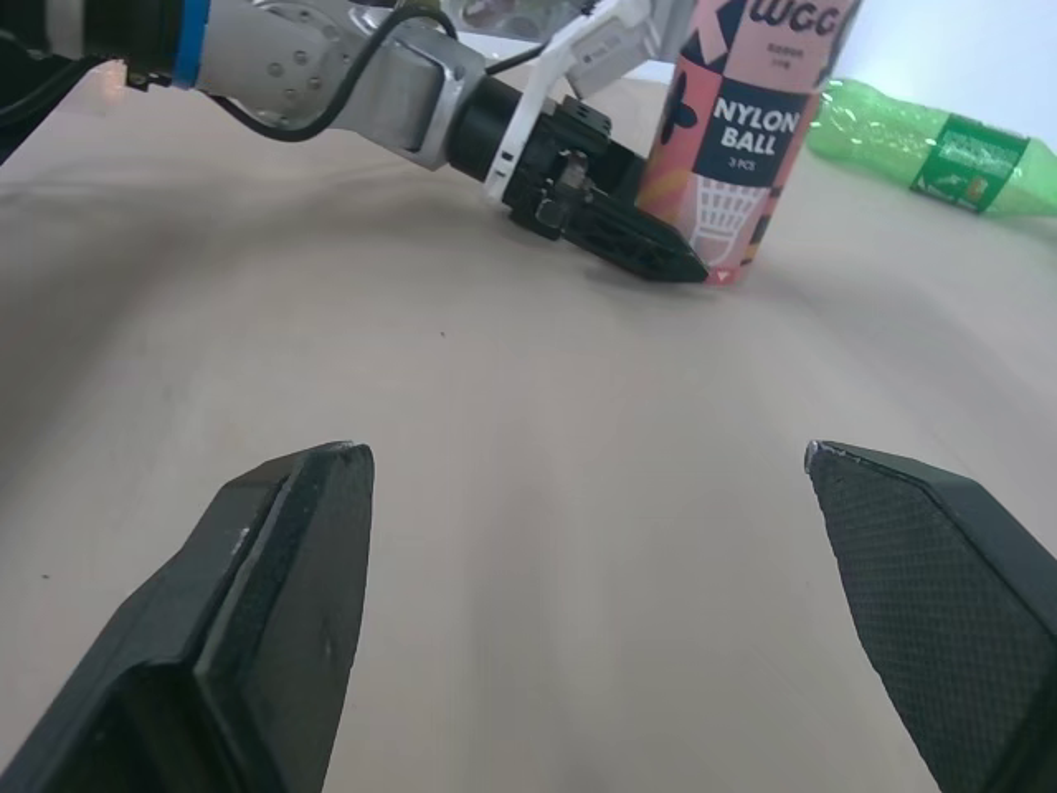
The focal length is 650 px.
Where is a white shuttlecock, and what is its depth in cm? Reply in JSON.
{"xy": [724, 205], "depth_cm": 29.9}
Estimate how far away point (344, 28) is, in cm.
27.8
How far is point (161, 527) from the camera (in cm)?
17.1
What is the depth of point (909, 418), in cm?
25.9
